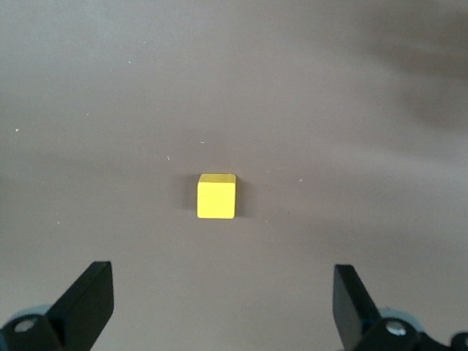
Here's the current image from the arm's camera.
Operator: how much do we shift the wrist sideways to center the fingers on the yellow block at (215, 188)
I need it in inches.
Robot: 1.3 in to the left, roughly.
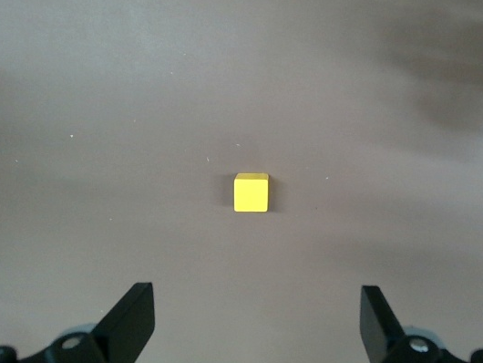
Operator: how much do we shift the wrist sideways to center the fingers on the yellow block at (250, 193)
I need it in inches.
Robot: 1.4 in to the left, roughly.
